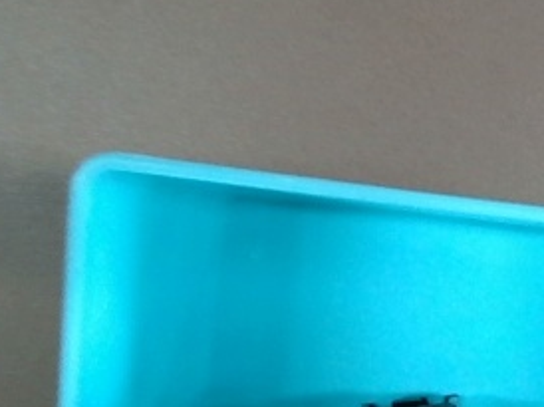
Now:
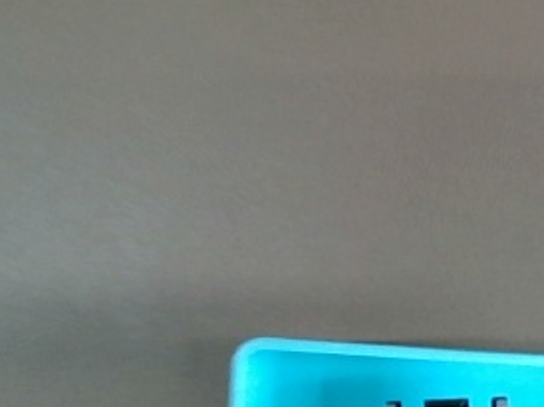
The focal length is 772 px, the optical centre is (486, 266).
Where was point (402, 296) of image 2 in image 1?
[331, 131]
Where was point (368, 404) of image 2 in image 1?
[280, 268]
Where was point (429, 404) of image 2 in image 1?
moved
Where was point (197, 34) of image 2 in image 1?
out of view
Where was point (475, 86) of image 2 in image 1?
out of view
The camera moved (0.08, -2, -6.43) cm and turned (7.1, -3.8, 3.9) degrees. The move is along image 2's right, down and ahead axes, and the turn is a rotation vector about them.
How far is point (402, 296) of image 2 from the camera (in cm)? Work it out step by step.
Match in image 1: (331, 131)
Lens distortion: small
Without the rotation = (331, 131) rotated by (-7.1, 3.8, -3.9) degrees = (380, 238)
Disparity in y = 238 - 296 = -58 px
Pixels from centre = 238 - 266 = -28 px
Depth = (focal length * move down - pixels from centre * move ahead) / disparity = (772 * (-2) - (-28) * (-6.43)) / (-58) = (-1544 - 180.04) / (-58) = -1724.04 / (-58) = 29.7 cm
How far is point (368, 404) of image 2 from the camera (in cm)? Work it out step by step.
Match in image 1: (280, 268)
Lens distortion: small
Without the rotation = (280, 268) rotated by (-7.1, 3.8, -3.9) degrees = (336, 376)
Disparity in x = 336 - 368 = -32 px
Pixels from centre = 336 - 486 = -150 px
Depth = (focal length * move right - pixels from centre * move ahead) / disparity = (772 * 0.08 - (-150) * (-6.43)) / (-32) = (61.76 - 964.5) / (-32) = -902.74 / (-32) = 28.2 cm
